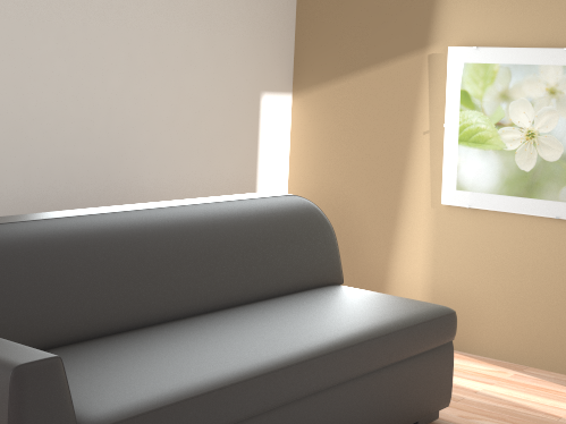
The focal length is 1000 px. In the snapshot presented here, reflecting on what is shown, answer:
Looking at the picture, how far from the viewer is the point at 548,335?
4.92m

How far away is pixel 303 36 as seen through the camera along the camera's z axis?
5668mm

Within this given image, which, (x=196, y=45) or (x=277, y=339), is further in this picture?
(x=196, y=45)

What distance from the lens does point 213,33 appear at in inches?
203

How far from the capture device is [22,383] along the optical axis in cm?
236

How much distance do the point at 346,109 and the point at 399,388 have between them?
6.97 feet

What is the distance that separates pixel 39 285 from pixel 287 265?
125cm

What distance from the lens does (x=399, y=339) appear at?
12.1ft

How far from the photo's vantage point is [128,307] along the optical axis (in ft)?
11.2

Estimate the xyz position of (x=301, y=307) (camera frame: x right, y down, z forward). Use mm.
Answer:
(69, 362, 3863)

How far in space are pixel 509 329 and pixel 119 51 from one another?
2350 mm

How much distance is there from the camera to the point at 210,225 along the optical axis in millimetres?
3881

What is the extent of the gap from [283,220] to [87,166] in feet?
3.25

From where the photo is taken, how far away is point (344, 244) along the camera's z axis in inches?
221

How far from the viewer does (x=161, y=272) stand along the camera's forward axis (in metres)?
3.57

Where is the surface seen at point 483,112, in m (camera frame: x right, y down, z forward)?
(1.01, -0.50, 5.00)

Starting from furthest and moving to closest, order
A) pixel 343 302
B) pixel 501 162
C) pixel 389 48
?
1. pixel 389 48
2. pixel 501 162
3. pixel 343 302

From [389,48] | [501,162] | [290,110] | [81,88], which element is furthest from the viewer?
[290,110]

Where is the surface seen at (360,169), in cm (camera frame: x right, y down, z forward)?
(42, -24, 551)

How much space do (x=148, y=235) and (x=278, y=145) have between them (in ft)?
7.19

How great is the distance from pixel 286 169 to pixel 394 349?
7.46ft

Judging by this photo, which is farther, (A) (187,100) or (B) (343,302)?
(A) (187,100)

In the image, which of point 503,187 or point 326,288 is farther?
point 503,187
